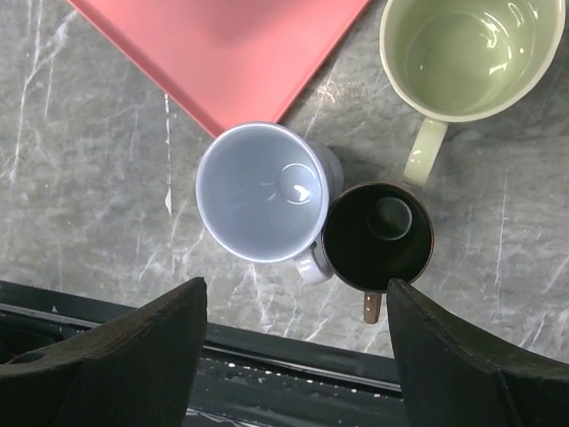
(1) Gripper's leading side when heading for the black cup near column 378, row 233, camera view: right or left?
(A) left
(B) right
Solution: B
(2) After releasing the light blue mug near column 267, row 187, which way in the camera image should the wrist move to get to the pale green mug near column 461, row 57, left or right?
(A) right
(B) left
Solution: A
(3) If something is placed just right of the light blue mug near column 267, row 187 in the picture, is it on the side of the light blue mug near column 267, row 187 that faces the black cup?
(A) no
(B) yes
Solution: B
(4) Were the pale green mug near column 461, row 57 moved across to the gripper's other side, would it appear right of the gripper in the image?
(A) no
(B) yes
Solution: A
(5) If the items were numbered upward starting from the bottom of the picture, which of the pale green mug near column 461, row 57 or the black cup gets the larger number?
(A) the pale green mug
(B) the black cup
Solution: A
